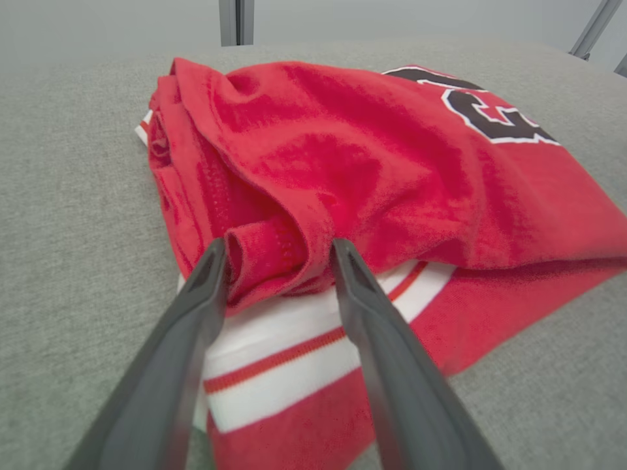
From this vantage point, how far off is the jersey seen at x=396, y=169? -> about 12.2 cm
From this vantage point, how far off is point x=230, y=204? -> about 12.0 cm
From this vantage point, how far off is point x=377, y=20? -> about 66.0 cm
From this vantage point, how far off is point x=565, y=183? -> about 15.4 cm
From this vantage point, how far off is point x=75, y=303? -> about 11.0 cm
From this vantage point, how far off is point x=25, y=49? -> about 44.3 cm
